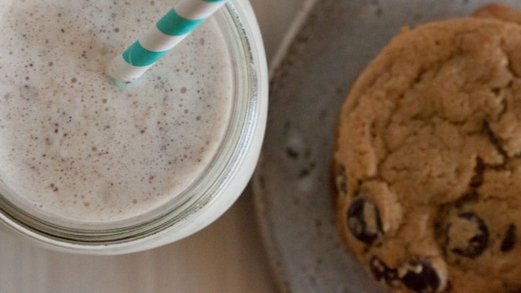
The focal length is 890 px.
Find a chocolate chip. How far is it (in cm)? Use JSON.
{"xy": [364, 220], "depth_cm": 21.2}
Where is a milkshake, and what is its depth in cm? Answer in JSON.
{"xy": [70, 104], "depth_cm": 20.8}
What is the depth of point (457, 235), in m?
0.206
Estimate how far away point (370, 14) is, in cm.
24.2
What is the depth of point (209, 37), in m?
0.211
